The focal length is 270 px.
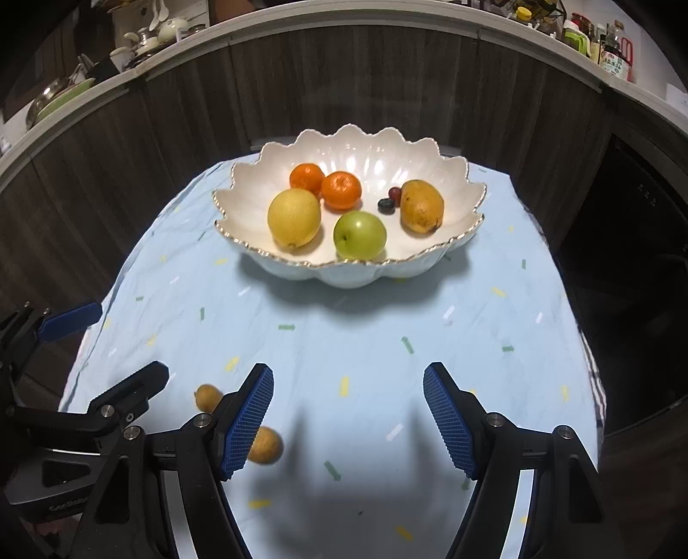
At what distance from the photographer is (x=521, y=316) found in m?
0.21

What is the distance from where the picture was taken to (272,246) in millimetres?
262

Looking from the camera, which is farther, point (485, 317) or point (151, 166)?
point (151, 166)

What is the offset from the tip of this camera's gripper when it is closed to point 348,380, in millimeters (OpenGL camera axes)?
(-1, -25, -60)

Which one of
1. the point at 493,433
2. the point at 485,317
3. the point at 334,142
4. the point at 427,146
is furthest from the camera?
the point at 334,142

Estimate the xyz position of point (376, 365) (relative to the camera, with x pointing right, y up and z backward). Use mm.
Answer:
(21, -52, -196)

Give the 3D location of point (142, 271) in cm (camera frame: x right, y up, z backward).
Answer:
(-25.6, 3.1, -25.9)

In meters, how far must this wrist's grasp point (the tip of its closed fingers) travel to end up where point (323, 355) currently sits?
0.08

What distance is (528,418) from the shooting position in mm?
155

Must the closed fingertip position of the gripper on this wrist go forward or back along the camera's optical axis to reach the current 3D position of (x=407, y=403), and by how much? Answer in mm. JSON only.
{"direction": "forward", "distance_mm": 47}

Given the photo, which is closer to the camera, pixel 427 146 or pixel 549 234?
pixel 427 146

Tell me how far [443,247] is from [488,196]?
223mm

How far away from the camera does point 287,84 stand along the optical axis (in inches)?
18.92

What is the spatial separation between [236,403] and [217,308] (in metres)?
0.17

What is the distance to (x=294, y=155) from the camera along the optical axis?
0.32 meters

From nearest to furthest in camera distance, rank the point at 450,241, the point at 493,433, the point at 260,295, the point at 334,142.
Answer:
the point at 493,433, the point at 450,241, the point at 260,295, the point at 334,142

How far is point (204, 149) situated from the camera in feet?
2.14

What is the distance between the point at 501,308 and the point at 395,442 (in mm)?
152

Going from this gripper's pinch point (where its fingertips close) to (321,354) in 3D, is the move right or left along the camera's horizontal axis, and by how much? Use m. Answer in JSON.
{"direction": "left", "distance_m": 0.021}

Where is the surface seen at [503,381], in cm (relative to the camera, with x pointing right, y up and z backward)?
(12.3, -6.7, -17.8)

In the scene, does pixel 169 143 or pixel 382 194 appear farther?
pixel 169 143

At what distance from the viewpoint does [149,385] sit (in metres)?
0.10

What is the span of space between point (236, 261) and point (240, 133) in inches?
22.52

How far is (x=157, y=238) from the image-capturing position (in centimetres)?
29.2

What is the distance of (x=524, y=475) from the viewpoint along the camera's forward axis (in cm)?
12.9

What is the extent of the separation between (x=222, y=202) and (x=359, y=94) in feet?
1.55

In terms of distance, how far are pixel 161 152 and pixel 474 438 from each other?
1.06m
